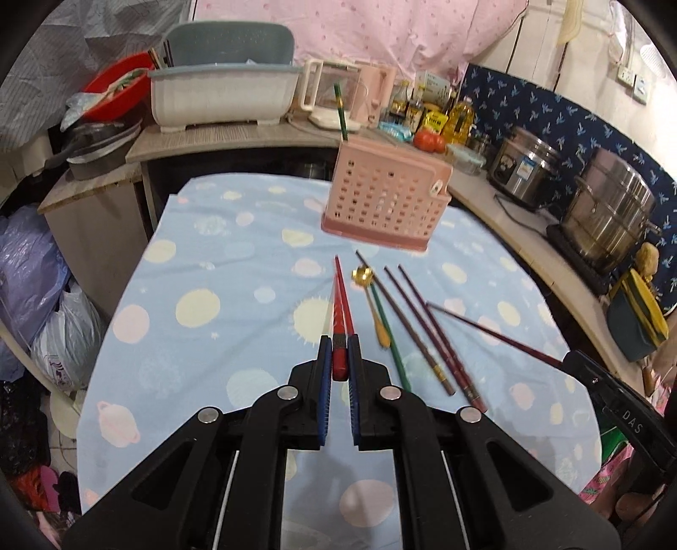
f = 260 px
Which would the camera see as farther away: the pink basket at pixel (387, 203) or the bench at pixel (203, 339)?
1) the pink basket
2) the bench
1) the pink basket
How do the point at (474, 323) and the point at (433, 365) compare, which is closer to the camera?
1) the point at (474, 323)
2) the point at (433, 365)
2) the point at (433, 365)
how far away is the point at (249, 345) from the camera in this shot
1) 54.6 cm
2) 36.1 cm
3) 82.4 cm
4) 23.9 cm
4) 23.9 cm
